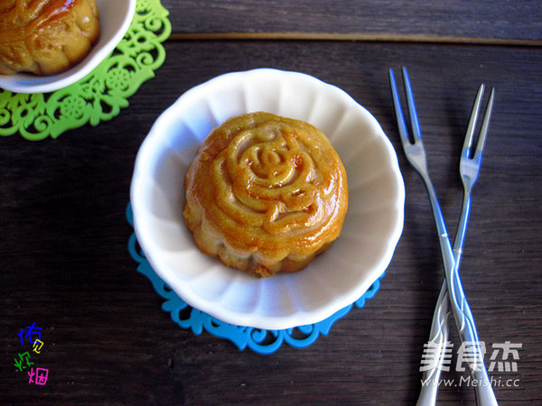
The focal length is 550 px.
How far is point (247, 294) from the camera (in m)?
0.206
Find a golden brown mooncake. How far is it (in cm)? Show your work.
Location: (265, 193)
Endpoints: (185, 220), (342, 166)
Apparent size = sqrt((342 - 185)**2 + (220 - 166)**2) = 166 px
Physical size ~ 6.1 cm
Depth = focal length * physical size / apparent size = 550 * 6.1 / 166 = 20.2 cm
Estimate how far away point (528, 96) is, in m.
0.268
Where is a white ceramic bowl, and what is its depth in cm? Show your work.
Location: (329, 266)
Endpoints: (134, 174), (402, 228)
Apparent size = sqrt((402 - 134)**2 + (228 - 174)**2) = 273 px
Physical size ~ 10.6 cm
Depth = focal length * physical size / apparent size = 550 * 10.6 / 273 = 21.4 cm
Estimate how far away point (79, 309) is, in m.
0.224
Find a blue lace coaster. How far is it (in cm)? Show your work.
Location: (231, 330)
Endpoints: (137, 269), (327, 334)
Apparent size = sqrt((327 - 137)**2 + (334 - 269)**2) = 201 px
Physical size ~ 8.1 cm
Depth = focal length * physical size / apparent size = 550 * 8.1 / 201 = 22.2 cm
